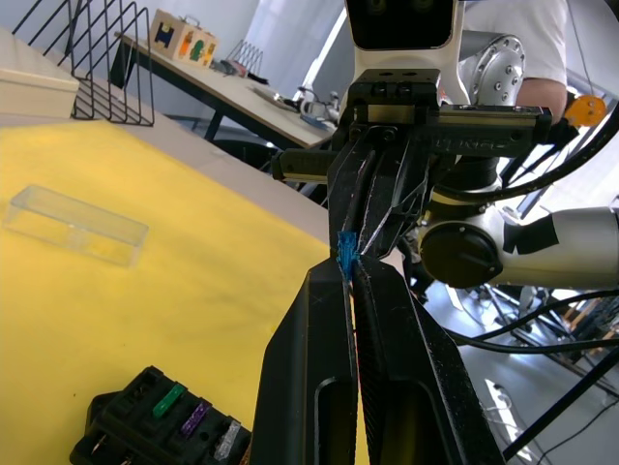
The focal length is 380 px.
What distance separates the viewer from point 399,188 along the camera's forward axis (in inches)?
5.39

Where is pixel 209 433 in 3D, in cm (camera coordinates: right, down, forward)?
(-4.8, 9.7, 18.4)

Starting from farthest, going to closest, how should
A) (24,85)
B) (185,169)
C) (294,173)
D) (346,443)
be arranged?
1. (185,169)
2. (24,85)
3. (294,173)
4. (346,443)

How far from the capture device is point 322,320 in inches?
2.69

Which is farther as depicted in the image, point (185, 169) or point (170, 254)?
point (185, 169)

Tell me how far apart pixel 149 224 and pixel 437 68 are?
0.954ft

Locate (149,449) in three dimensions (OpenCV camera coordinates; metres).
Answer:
(-0.069, 0.095, 0.166)

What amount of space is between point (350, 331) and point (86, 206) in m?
0.33

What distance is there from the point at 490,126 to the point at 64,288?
26.6cm

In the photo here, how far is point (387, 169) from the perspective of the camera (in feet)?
0.46

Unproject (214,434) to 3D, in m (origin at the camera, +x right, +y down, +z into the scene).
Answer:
(-0.045, 0.098, 0.185)

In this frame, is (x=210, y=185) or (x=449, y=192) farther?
(x=210, y=185)

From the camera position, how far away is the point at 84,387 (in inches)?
8.01

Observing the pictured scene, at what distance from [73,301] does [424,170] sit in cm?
22.9

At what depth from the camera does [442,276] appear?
1.108 ft

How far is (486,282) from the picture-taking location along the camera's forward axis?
32.7 centimetres

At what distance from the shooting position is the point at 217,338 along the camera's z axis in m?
0.28

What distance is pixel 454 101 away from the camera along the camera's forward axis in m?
0.17

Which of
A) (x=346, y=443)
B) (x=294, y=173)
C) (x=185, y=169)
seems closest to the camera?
(x=346, y=443)

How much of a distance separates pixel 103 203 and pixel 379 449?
13.80 inches

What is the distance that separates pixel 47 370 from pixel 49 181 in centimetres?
20.2

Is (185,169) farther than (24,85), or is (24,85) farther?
(185,169)

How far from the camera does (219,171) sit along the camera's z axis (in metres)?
0.61
